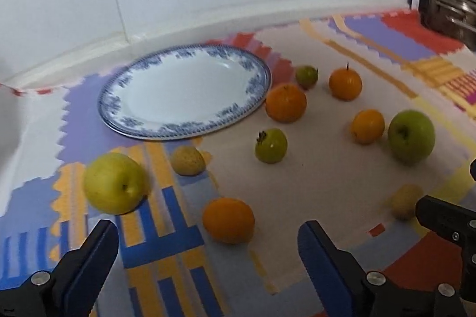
If the two objects switched spots, which would shift left in the camera's view, the green apple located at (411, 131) or the orange located at (229, 219)? Answer: the green apple
Dragging the green apple to the right in the image: away from the centre or toward the centre? Answer: away from the centre
